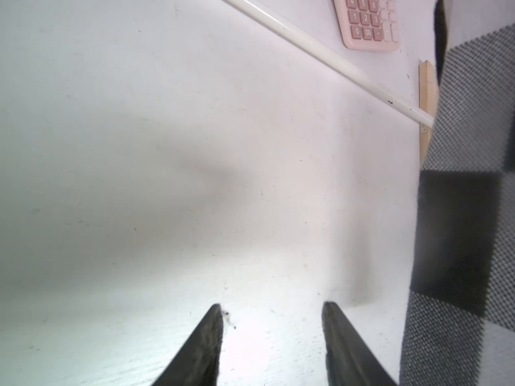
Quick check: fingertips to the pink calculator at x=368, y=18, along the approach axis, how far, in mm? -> Looks like 290 millimeters.
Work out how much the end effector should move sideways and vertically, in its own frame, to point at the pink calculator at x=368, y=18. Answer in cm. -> Move 12.4 centimeters to the right and 15.0 centimeters up.
